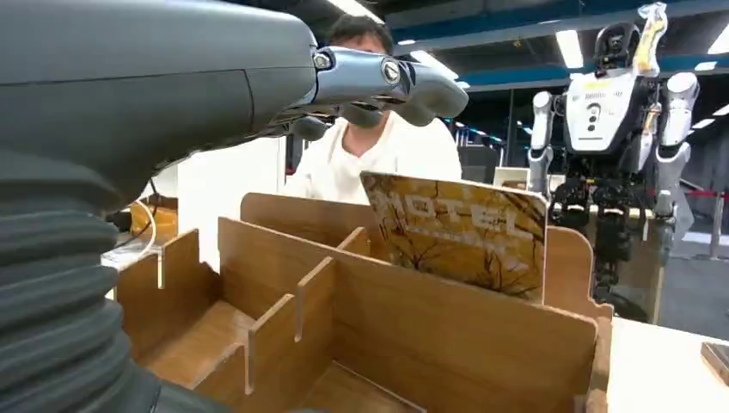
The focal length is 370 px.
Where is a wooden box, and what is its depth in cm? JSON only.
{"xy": [322, 329], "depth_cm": 16.4}
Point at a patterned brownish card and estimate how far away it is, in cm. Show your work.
Pixel: (464, 228)
Endpoints: (379, 222), (545, 248)
Apparent size = √((545 - 379)² + (248 - 222)²) = 168 px
Physical size ≈ 5.3 cm
Depth = focal length × physical size / apparent size = 370 × 5.3 / 168 = 11.7 cm
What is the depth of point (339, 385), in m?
0.16
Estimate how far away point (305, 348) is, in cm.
15.4
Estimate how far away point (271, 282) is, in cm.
19.9
